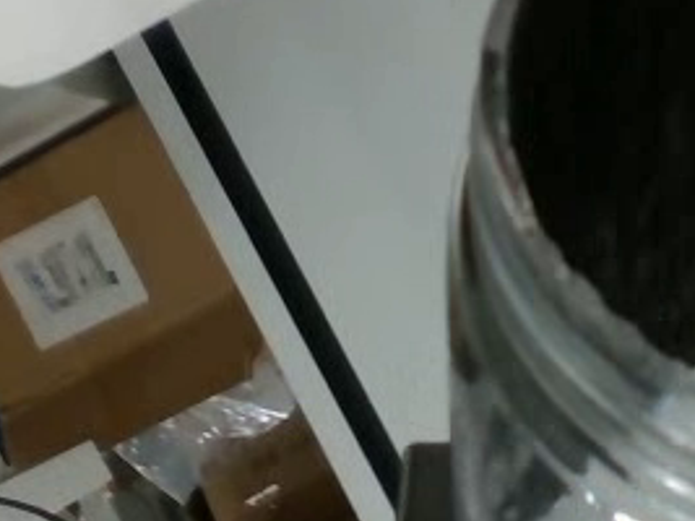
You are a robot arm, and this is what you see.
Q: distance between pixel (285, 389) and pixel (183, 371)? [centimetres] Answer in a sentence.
A straight line from pixel (285, 389) to pixel (183, 371) would be 8.7 centimetres long.
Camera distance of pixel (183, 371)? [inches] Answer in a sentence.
The distance between the lens and pixel (183, 371) is 49.3 inches.
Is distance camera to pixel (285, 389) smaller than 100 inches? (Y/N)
Y
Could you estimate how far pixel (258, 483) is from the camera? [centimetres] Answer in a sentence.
The range from the camera to pixel (258, 483) is 164.1 centimetres.
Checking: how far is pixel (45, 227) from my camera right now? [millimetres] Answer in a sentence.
The estimated depth of pixel (45, 227) from the camera is 1269 millimetres.
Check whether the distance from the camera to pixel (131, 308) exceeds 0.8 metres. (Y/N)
Y
